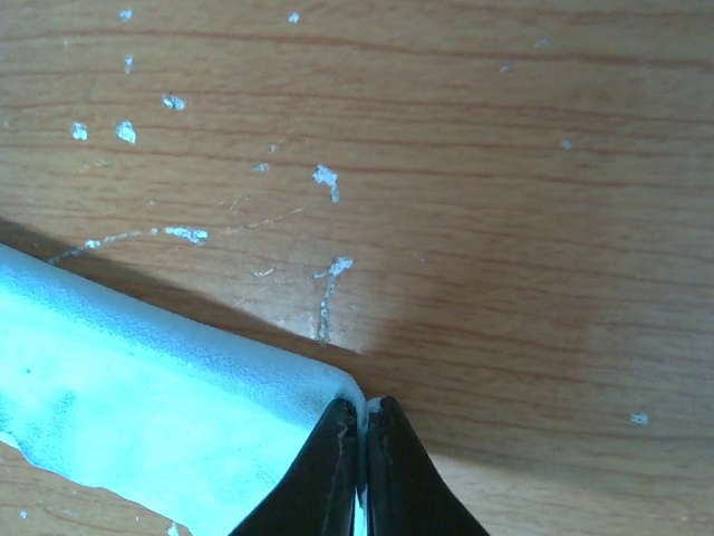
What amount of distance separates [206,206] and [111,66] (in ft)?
0.112

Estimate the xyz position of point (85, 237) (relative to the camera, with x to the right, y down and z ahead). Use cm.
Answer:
(-6.4, -0.7, 10.2)

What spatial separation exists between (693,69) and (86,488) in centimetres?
17.5

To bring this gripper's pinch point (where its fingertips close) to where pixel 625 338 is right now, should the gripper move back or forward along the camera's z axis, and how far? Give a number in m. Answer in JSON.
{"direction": "back", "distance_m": 0.017}

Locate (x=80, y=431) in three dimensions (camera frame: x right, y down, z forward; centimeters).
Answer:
(-7.5, 4.5, 11.8)

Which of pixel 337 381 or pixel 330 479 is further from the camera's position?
pixel 337 381

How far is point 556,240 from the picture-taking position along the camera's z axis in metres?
0.077

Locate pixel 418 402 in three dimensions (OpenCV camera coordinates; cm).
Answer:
(1.3, 2.9, 9.3)

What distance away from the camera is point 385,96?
0.077m

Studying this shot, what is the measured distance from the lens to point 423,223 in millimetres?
82

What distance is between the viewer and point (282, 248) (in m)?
0.090

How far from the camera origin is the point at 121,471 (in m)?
0.119

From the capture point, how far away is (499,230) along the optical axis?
7.9cm

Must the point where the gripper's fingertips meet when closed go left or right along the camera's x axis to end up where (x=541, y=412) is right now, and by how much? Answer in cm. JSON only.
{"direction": "right", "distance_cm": 3.5}

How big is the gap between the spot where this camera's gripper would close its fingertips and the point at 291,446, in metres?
0.020

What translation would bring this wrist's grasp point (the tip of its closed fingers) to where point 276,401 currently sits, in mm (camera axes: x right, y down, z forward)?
(-19, -3, 1)

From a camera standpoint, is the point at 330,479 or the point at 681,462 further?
the point at 681,462

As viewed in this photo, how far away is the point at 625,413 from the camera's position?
0.271 feet

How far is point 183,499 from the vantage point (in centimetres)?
11.7

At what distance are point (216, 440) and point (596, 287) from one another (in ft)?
0.302

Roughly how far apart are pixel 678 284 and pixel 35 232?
13.8 centimetres

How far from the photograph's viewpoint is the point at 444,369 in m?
0.089

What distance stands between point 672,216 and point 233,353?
3.46 inches

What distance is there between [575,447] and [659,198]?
0.166 feet
